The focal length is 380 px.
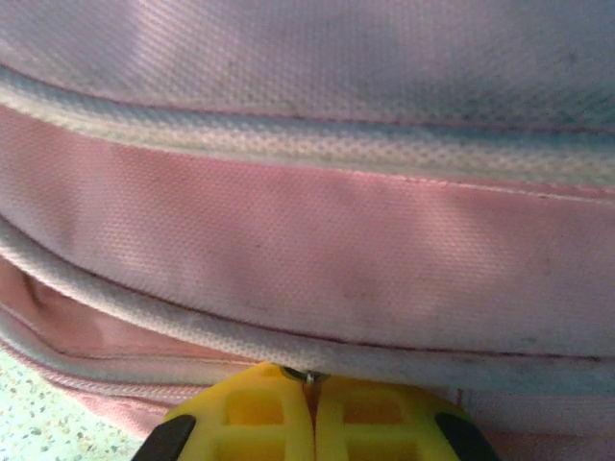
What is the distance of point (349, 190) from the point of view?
0.238 ft

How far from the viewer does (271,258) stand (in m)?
0.072

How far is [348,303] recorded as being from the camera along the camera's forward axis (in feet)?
0.232

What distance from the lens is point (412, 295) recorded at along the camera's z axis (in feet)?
0.230

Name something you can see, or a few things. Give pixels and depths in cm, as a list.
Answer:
- student bag (317, 251): 7.1 cm

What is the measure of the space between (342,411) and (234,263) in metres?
0.034

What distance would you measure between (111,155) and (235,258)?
33 mm

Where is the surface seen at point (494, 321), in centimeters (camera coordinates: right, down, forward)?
(3.4, 1.6, 6.9)

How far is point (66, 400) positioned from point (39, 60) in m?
0.153

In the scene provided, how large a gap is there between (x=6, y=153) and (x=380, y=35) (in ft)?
0.250

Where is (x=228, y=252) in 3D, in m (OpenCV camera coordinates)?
(-0.015, 0.003, 0.072)

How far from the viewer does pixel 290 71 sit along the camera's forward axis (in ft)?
0.199

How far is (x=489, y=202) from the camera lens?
71 mm

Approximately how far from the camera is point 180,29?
63mm

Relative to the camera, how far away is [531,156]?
0.185 ft
